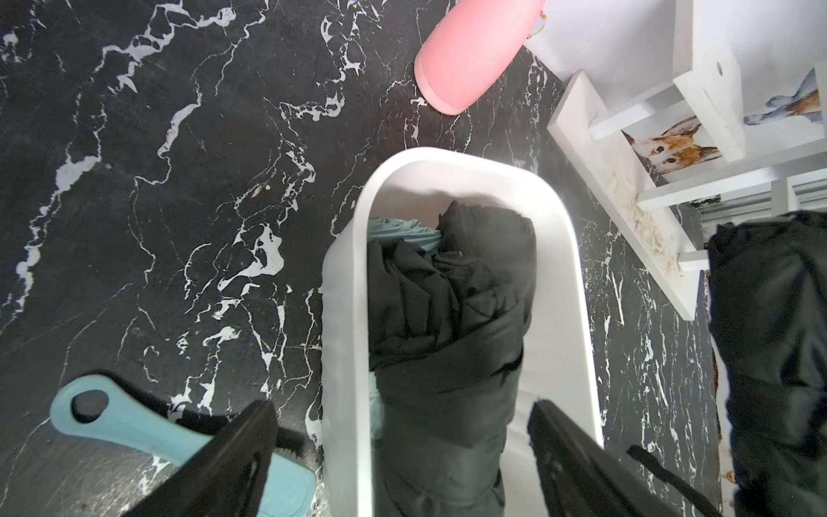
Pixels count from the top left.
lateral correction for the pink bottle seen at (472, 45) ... right
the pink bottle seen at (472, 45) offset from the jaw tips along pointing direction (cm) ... 25.9
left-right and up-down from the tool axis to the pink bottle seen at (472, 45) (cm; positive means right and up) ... [6.3, 12.7]
